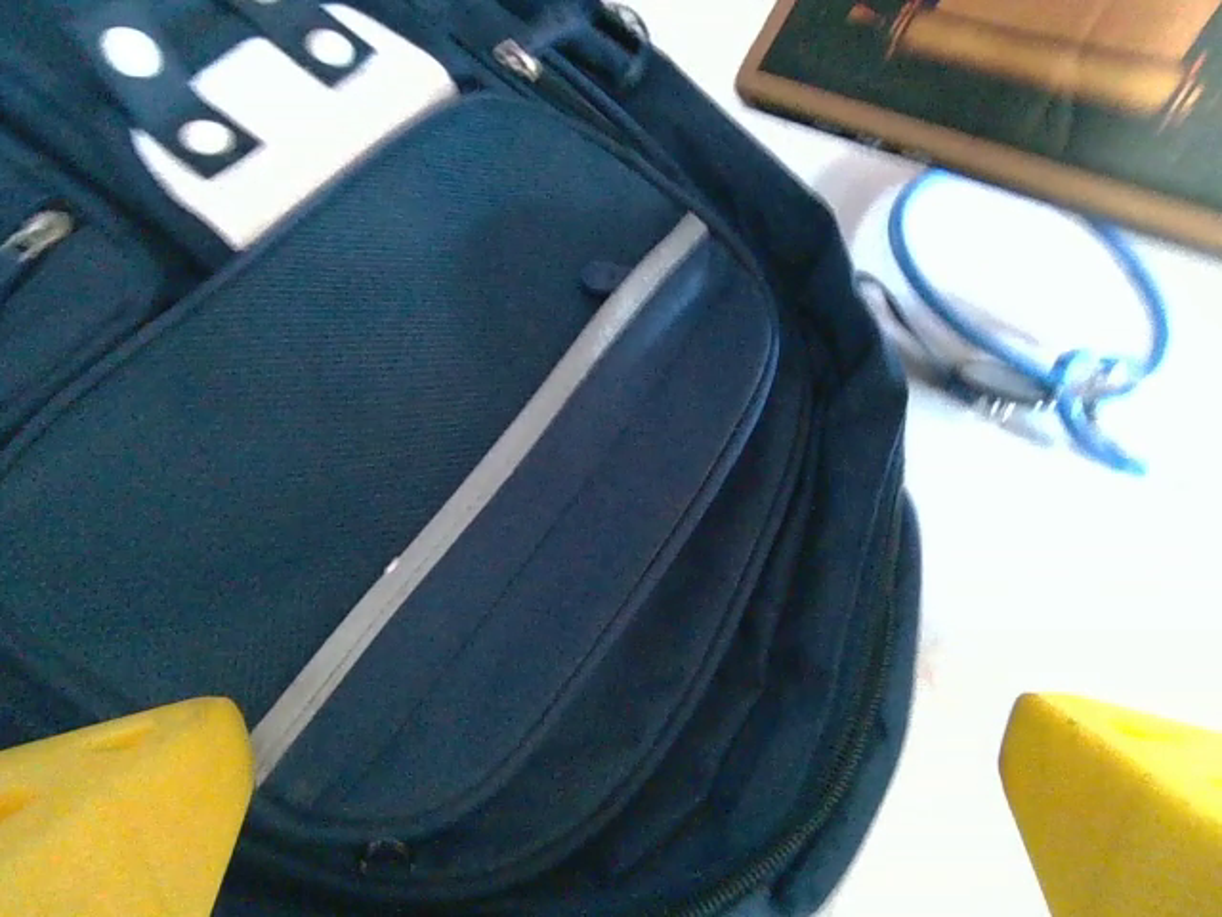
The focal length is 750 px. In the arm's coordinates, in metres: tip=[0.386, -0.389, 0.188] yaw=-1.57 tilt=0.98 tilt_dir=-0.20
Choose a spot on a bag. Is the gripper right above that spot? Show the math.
Bag: at (455, 434)
Going straight down, the gripper lands at: (504, 801)
Error right in the image ≈ -0.021 m
Error up in the image ≈ 0.094 m
Image right, in the arm's axes = (cos(yaw), sin(yaw)) = (cos(-1.57), sin(-1.57)) = (0.001, -1.000)
Image up, in the arm's axes = (-sin(yaw), cos(yaw)) = (1.000, 0.001)
Move = error right · image right + error up · image up = -0.021 · (0.001, -1.000) + 0.094 · (1.000, 0.001) = (0.094, 0.021) m
Target = tip + move = (0.386, -0.389) + (0.094, 0.021) = (0.480, -0.368) m
Distance to move = √(0.094² + 0.021²) = 0.096 m
Lined up (within 0.02 m)? 0.096 ≥ 0.02, so no
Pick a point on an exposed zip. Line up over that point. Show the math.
Exposed zip: at (48, 228)
Going straight down, the gripper lands at: (504, 801)
Error right in the image ≈ -0.144 m
Error up in the image ≈ 0.149 m
Image right, in the arm's axes = (cos(yaw), sin(yaw)) = (cos(-1.57), sin(-1.57)) = (0.001, -1.000)
Image up, in the arm's axes = (-sin(yaw), cos(yaw)) = (1.000, 0.001)
Move = error right · image right + error up · image up = -0.144 · (0.001, -1.000) + 0.149 · (1.000, 0.001) = (0.149, 0.144) m
Target = tip + move = (0.386, -0.389) + (0.149, 0.144) = (0.535, -0.245) m
Distance to move = √(0.149² + 0.144²) = 0.207 m
Already lined up (within 0.02 m)? 0.207 ≥ 0.02, so no
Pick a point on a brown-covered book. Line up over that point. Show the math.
Brown-covered book: at (1075, 104)
Going straight down, the gripper lands at: (504, 801)
Error right in the image ≈ 0.104 m
Error up in the image ≈ 0.137 m
Image right, in the arm's axes = (cos(yaw), sin(yaw)) = (cos(-1.57), sin(-1.57)) = (0.001, -1.000)
Image up, in the arm's axes = (-sin(yaw), cos(yaw)) = (1.000, 0.001)
Move = error right · image right + error up · image up = 0.104 · (0.001, -1.000) + 0.137 · (1.000, 0.001) = (0.137, -0.104) m
Target = tip + move = (0.386, -0.389) + (0.137, -0.104) = (0.523, -0.493) m
Distance to move = √(0.137² + (-0.104)²) = 0.172 m
Already lined up (within 0.02 m)? 0.172 ≥ 0.02, so no
